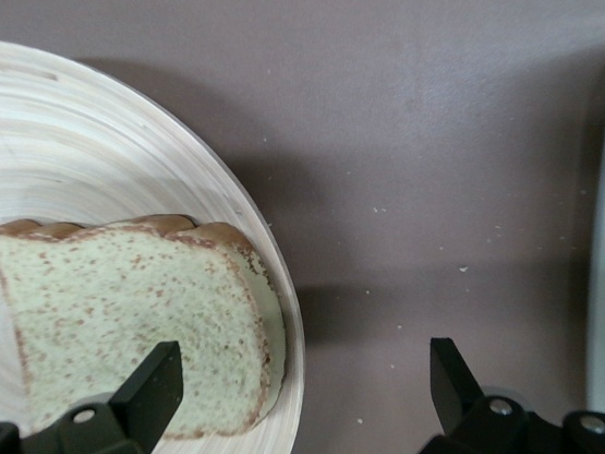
What's the horizontal offset of the bread located at (95, 295) from the tool tip in this view? Roughly is fine. left 10 cm
what in-plane offset gets the end effector aligned with the plate located at (81, 148) in the wrist cam view
Roughly is fine. left 11 cm and up 8 cm
In this picture, how far from the camera is the plate located at (81, 148)? Roughly is fine. approx. 21 cm
What is the depth gap between the gripper fingertips and the bread located at (95, 295), along the approach direction only? Roughly is fine. approx. 4 cm
